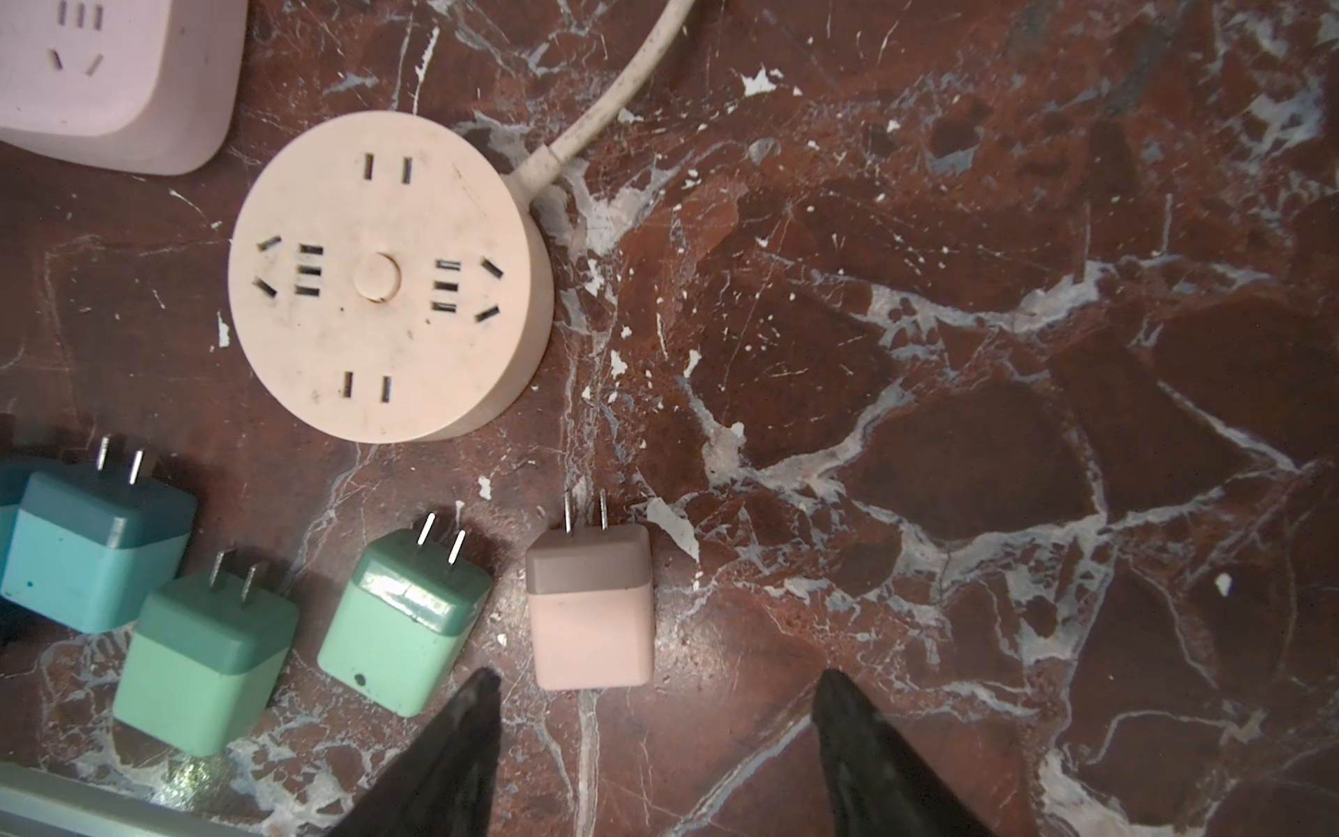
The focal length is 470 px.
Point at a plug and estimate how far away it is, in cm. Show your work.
Location: (588, 568)
Edge pixels: (527, 593), (652, 586)
Apparent size = √((652 − 527)² + (593 − 586)²) = 125 px
Actual size ≈ 4.2 cm
Depth = focal length × actual size ÷ apparent size = 470 × 4.2 ÷ 125 = 15.8 cm
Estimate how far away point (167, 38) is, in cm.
15.3
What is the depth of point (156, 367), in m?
0.19
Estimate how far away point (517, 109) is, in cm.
17.9
